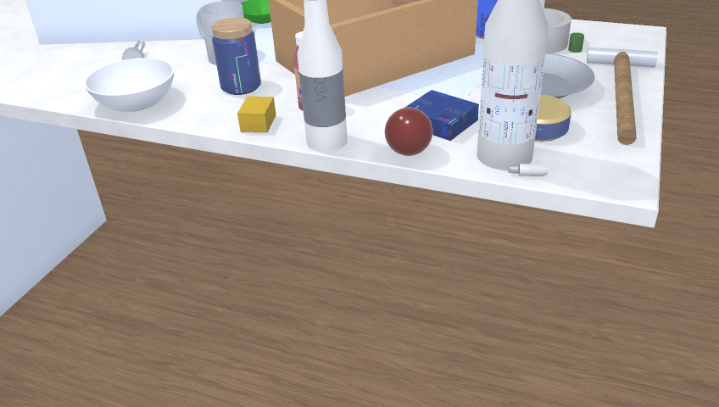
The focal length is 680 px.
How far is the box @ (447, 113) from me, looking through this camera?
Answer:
99.0 cm
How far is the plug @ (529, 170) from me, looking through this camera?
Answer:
88.7 cm
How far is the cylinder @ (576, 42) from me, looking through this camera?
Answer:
120.1 cm
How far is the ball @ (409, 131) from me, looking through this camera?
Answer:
90.8 cm
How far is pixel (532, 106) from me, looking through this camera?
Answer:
86.4 cm
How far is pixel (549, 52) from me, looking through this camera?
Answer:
121.2 cm
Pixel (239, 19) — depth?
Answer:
110.5 cm
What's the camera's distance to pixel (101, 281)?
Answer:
201.1 cm
